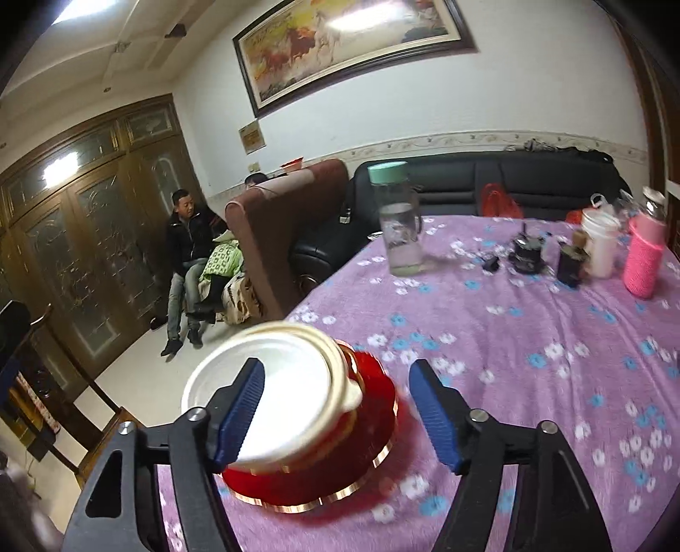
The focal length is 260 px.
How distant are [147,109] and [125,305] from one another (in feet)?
7.823

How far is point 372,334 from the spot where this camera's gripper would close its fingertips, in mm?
246

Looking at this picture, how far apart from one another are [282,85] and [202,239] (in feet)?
4.958

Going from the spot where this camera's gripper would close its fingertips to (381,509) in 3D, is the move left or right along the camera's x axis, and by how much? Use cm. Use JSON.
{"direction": "right", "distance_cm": 3.8}

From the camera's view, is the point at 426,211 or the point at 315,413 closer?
the point at 315,413

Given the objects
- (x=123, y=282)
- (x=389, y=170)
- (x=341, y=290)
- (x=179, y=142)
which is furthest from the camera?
(x=179, y=142)

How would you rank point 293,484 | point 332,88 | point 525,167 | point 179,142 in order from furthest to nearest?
point 179,142 → point 332,88 → point 525,167 → point 293,484

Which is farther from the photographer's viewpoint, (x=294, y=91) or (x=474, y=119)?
(x=294, y=91)

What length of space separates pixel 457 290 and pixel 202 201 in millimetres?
3315

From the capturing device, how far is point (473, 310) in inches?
13.71

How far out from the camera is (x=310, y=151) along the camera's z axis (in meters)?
1.914

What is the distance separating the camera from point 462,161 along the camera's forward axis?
124.0 cm

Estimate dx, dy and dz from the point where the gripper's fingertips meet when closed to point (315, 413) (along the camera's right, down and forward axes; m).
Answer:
(-0.015, 0.047, 0.039)

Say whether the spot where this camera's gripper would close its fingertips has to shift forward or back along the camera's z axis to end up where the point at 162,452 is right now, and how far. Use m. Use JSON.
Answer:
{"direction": "back", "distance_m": 0.072}

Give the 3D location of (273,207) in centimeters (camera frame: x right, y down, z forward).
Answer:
(-33.8, -46.8, 133.0)

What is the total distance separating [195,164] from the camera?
265.8cm

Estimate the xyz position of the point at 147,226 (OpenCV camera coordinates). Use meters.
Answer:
(-2.127, -0.758, 2.320)

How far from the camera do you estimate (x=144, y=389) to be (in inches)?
61.18

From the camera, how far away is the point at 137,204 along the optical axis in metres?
2.173

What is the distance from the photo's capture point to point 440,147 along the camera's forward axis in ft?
4.586

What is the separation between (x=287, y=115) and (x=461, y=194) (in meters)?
1.534

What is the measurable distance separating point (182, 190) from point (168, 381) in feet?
5.182

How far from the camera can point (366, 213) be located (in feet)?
5.258

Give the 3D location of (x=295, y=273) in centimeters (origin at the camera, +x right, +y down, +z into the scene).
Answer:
(-24.1, -12.1, 153.9)

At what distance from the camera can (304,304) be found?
18.65 inches

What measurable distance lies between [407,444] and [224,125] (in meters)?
2.998

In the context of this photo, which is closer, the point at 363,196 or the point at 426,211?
the point at 426,211
